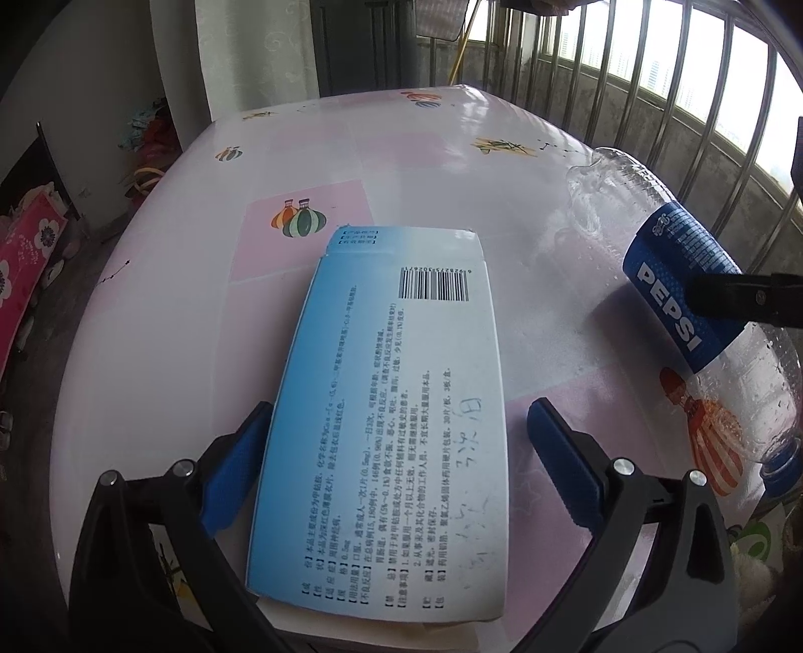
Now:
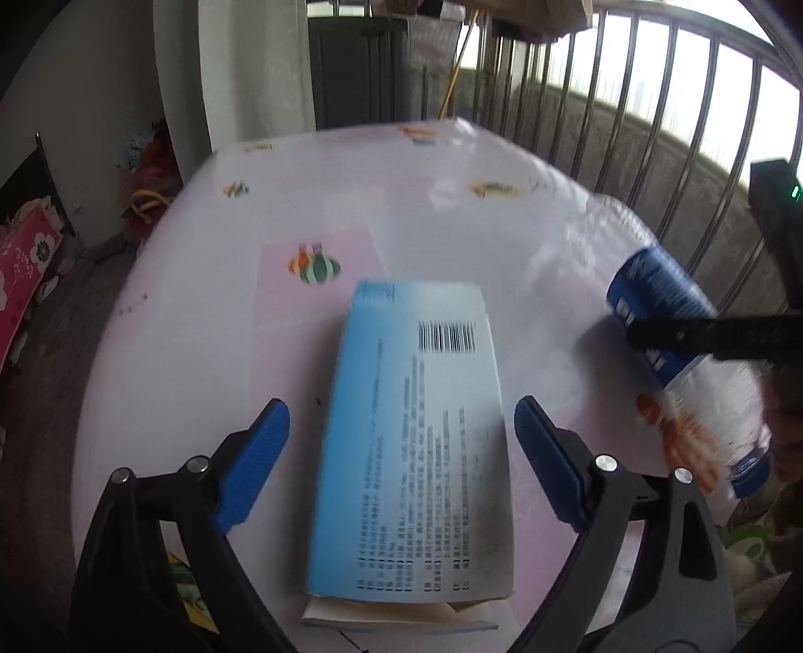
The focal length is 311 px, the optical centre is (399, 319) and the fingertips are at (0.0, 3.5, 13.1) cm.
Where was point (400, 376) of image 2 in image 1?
[372, 329]
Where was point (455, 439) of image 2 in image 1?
[437, 409]
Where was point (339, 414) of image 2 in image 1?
[294, 374]
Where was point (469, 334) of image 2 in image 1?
[462, 283]
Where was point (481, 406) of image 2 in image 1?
[472, 369]
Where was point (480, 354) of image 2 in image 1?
[474, 306]
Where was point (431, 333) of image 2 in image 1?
[415, 280]
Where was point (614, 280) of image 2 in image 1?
[633, 244]
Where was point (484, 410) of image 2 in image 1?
[476, 374]
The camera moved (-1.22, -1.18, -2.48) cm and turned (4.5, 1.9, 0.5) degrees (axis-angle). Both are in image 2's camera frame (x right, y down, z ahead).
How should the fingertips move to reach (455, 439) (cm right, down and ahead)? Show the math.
Match in image 1: (437, 409)
Lens distortion: too large to triangulate
Depth by eye ≈ 11.5 cm
Right of the camera ≈ 2.2 cm
Down from the camera ≈ 4.7 cm
Offset = (right, down, depth) − fingertips = (2.2, 4.7, 11.5) − (0.0, 3.5, 13.1) = (2.2, 1.2, -1.6) cm
If I closed now, would that point be between the fingertips? maybe
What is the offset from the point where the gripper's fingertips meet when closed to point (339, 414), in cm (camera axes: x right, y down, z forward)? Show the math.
Match in image 1: (294, 374)
Lens distortion: small
Corrected for the turn = (294, 374) rotated by (-4.5, -1.9, -0.5) degrees = (281, 401)
Parallax in x = 281 − 339 = -58 px
Pixels from centre = 281 − 399 = -118 px
Depth = (focal length × move right − pixels from centre × move ahead) / parallax = (311 × (-1.22) − (-118) × (-2.48)) / (-58) = (-379.42 − 292.64) / (-58) = -672.06 / (-58) = 11.6 cm
Right of the camera ≈ -2.4 cm
Down from the camera ≈ 3.7 cm
Offset = (right, down, depth) − fingertips = (-2.4, 3.7, 11.6) − (0.0, 3.5, 13.1) = (-2.4, 0.2, -1.5) cm
If I closed now, would that point be between the fingertips? maybe
